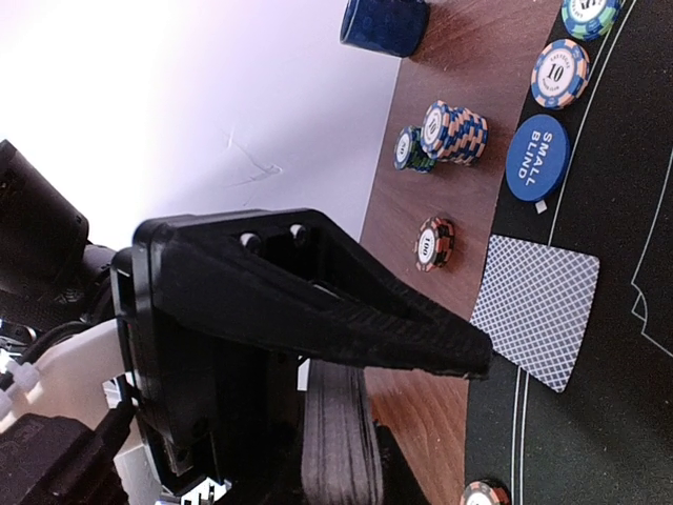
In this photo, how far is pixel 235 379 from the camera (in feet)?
0.349

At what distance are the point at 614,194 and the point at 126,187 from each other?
1.975ft

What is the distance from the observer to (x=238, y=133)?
49.4 cm

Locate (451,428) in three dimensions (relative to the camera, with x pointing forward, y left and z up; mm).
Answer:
(212, -74, -120)

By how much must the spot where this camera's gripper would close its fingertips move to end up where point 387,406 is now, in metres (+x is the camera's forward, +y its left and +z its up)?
(0.226, -0.042, -0.096)

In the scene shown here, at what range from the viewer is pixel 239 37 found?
43.7 cm

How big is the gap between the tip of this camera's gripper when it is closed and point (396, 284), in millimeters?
47

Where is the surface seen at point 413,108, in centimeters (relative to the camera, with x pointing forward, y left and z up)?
(36.5, -7.9, 15.3)

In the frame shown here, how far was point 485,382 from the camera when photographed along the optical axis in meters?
0.187

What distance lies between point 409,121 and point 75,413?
38.1 cm

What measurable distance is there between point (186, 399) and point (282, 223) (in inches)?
2.35

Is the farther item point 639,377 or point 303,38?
point 303,38

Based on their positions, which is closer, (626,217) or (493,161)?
(626,217)

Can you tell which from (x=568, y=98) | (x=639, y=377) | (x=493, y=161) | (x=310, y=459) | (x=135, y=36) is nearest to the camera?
(x=310, y=459)

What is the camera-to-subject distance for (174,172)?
0.503m

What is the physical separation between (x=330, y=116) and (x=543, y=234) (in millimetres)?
402

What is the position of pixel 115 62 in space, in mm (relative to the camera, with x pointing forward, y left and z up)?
(415, 344, 284)

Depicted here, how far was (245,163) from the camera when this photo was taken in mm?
514

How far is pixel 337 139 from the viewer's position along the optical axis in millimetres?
512

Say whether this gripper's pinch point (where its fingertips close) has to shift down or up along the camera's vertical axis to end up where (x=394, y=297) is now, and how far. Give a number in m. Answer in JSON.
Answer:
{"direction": "up", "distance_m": 0.042}

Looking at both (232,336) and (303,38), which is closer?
(232,336)

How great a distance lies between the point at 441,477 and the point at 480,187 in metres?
0.203

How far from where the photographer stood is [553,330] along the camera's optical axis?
143 mm

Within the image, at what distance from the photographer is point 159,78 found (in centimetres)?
44.0

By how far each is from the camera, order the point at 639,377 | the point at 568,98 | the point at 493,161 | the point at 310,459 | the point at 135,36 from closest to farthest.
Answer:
the point at 310,459, the point at 639,377, the point at 568,98, the point at 493,161, the point at 135,36

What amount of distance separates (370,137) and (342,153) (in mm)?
49

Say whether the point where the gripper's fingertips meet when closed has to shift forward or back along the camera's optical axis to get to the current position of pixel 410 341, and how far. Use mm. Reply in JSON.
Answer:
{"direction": "back", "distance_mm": 20}
